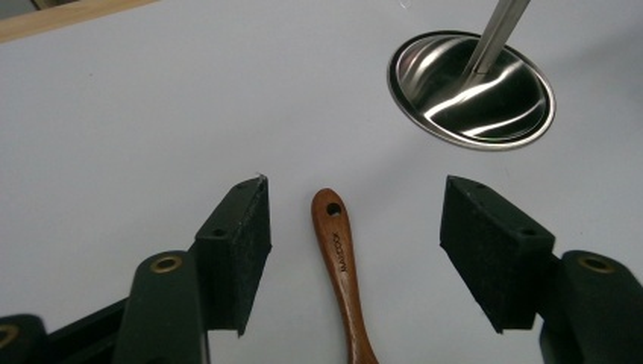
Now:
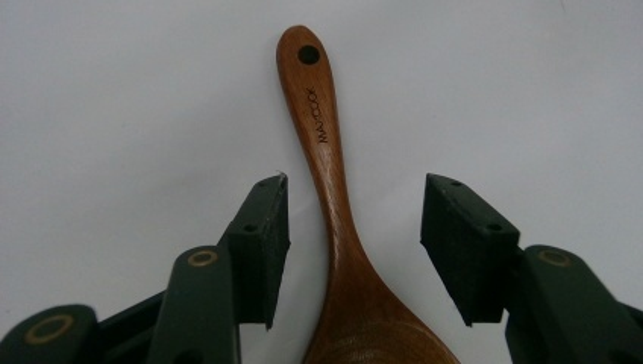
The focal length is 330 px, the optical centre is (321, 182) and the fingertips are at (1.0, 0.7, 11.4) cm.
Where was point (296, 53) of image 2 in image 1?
[325, 208]
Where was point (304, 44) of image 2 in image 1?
[330, 202]
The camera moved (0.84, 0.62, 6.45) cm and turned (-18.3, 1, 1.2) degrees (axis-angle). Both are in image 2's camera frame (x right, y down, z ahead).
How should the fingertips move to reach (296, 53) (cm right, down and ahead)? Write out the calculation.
In image 1: (325, 208)
Lens distortion: small
Without the rotation = (325, 208) rotated by (18.3, -1, -1.2) degrees = (319, 101)
Shift in y = 101 − 53 = 48 px
Pixels from centre = 101 − 182 = -81 px
Depth = (focal length × move down − pixels from centre × move ahead) / shift = (330 × 0.62 − (-81) × 6.45) / 48 = (204.6 − (-522.45)) / 48 = 727.05 / 48 = 15.1 cm
Right of the camera = (x − centre x) × depth / focal length = (296 − 321) × 15.1 / 330 = -1.1 cm
Down from the camera = (y − centre y) × depth / focal length = (53 − 182) × 15.1 / 330 = -5.9 cm
From the fingertips = (right, down, depth) − fingertips = (-1.1, -5.9, 15.1) − (1.0, 0.7, 11.4) = (-2.1, -6.6, 3.7) cm
Between the fingers? no
